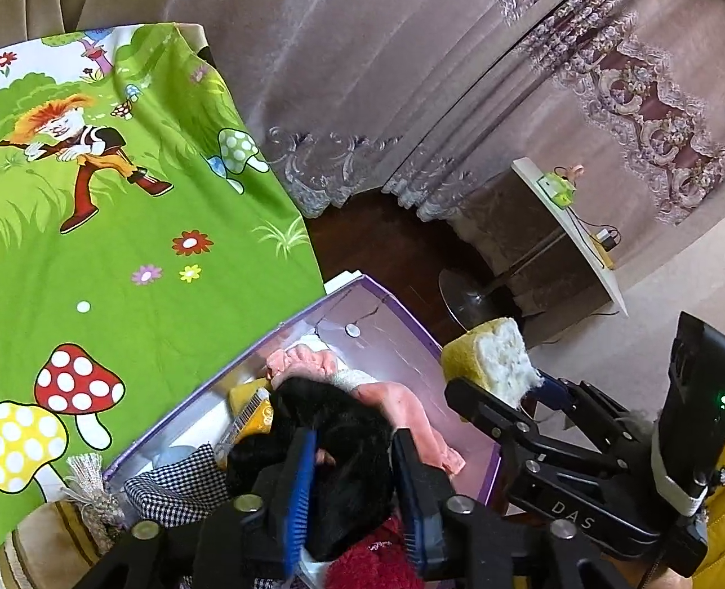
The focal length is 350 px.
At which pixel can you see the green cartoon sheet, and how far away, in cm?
(75, 239), 20.5 cm

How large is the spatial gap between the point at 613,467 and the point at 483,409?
0.247ft

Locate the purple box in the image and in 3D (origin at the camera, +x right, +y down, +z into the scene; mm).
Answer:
(396, 318), at (36, 25, 366)

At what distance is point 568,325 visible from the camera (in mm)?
1382

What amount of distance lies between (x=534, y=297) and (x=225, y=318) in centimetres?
181.8

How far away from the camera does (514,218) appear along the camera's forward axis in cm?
167.8

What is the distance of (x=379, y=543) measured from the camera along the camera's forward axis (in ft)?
0.588

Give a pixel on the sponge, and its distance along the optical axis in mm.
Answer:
[492,360], 174 mm

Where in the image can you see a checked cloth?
(171, 492)

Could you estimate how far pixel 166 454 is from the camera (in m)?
0.233

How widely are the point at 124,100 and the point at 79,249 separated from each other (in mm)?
256

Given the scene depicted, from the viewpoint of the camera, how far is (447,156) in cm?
152.1

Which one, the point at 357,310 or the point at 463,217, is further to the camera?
the point at 463,217

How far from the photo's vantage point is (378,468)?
0.307 feet

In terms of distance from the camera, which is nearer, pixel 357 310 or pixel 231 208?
pixel 231 208

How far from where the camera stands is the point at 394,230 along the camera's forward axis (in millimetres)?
1688

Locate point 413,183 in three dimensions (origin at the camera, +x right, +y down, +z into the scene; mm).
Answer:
(254, -564, 1680)

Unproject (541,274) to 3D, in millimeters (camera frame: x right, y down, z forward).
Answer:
(951, -134, 1689)

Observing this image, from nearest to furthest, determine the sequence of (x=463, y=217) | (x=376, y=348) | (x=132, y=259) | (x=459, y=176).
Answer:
1. (x=132, y=259)
2. (x=376, y=348)
3. (x=459, y=176)
4. (x=463, y=217)

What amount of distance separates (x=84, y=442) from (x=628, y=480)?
0.288 meters

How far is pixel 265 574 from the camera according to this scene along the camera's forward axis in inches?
2.11
